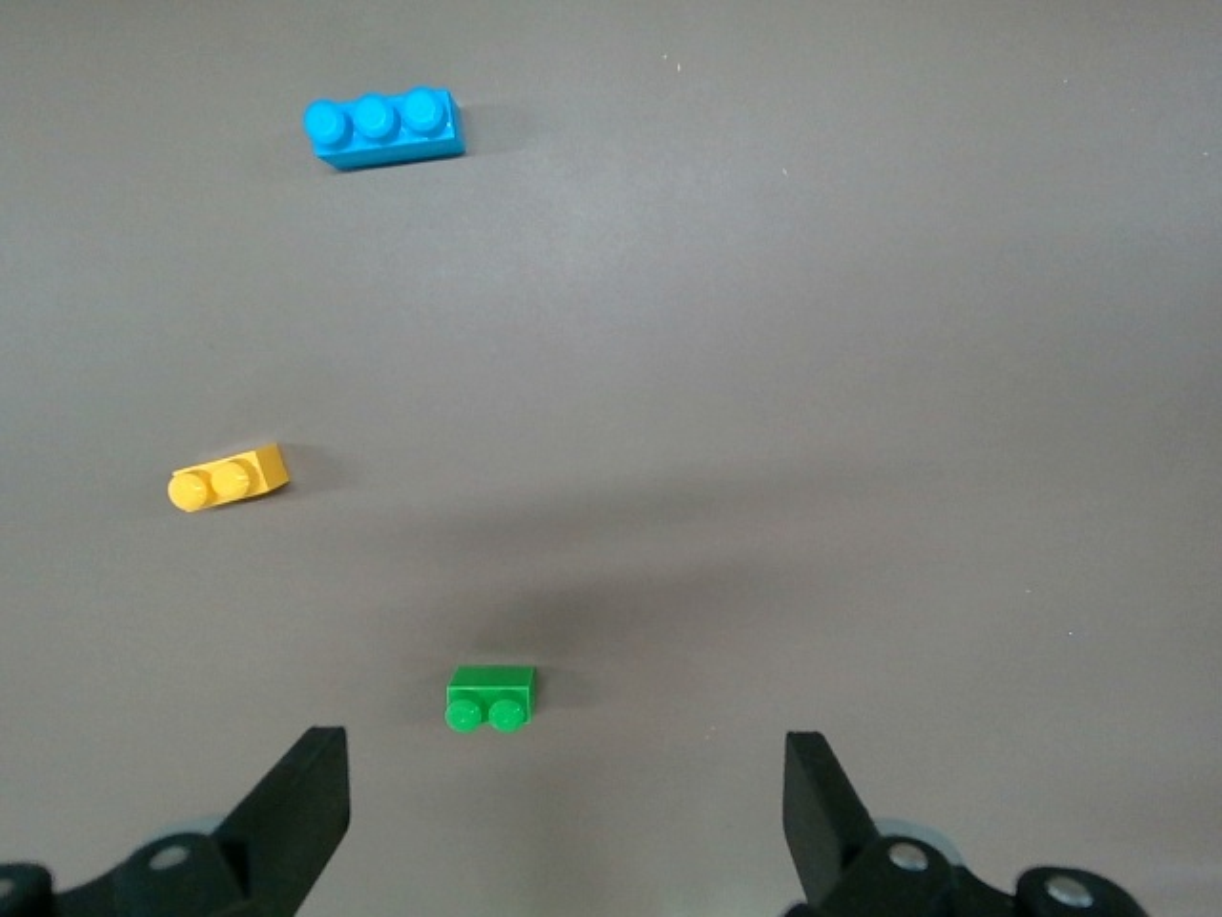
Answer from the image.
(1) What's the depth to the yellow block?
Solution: roughly 20.2 in
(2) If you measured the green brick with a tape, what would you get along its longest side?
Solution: roughly 2.5 in
